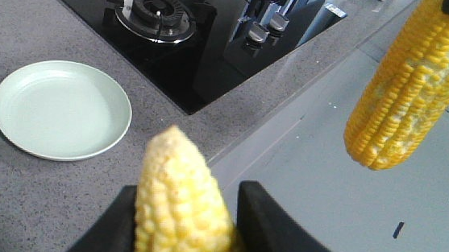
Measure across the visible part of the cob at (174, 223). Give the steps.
True span ≈ 2.2 cm
Edges: (135, 223), (233, 223)
Apparent span = 233 − 135 = 98 px
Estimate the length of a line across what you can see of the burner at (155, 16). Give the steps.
True span ≈ 16.1 cm
Edges: (123, 0), (192, 34)
Apparent span = √((192 − 123)² + (34 − 0)²) = 77 px
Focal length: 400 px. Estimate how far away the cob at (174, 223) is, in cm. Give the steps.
Distance = focal length × true span / apparent span = 400 × 2.2 / 98 = 9.0 cm
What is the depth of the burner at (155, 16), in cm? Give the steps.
Distance = focal length × true span / apparent span = 400 × 16.1 / 77 = 83.6 cm
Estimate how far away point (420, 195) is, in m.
2.022
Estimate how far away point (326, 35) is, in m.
1.052
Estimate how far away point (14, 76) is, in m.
0.606
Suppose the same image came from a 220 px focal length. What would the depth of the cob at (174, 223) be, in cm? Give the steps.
Distance = focal length × true span / apparent span = 220 × 2.2 / 98 = 4.9 cm
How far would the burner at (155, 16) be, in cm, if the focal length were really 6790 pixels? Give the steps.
Distance = focal length × true span / apparent span = 6790 × 16.1 / 77 = 1419.7 cm
